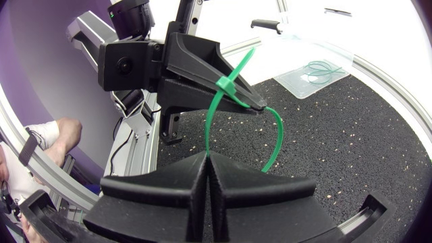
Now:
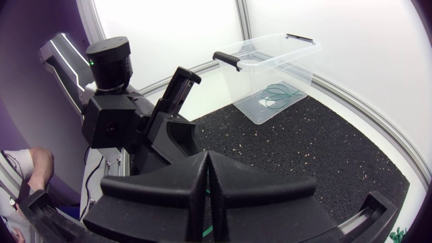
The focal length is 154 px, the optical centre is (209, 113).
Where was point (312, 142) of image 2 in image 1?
[357, 121]
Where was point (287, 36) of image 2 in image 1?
[325, 10]
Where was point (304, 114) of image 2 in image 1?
[347, 92]
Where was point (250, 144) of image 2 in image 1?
[292, 118]
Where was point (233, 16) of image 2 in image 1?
out of view
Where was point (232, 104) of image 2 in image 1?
[273, 78]
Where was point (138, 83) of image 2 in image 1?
hidden
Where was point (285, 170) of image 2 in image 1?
[330, 149]
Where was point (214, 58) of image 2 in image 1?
[253, 26]
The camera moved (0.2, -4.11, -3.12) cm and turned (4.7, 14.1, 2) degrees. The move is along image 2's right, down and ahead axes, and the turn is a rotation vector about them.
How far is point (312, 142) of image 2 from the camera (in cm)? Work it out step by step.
Same point in image 1: (357, 121)
Lens distortion: too large to triangulate
Depth by eye ≈ 30.0 cm
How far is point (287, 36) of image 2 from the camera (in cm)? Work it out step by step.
Same point in image 1: (325, 10)
Lens distortion: too large to triangulate
Depth by eye ≈ 42.2 cm
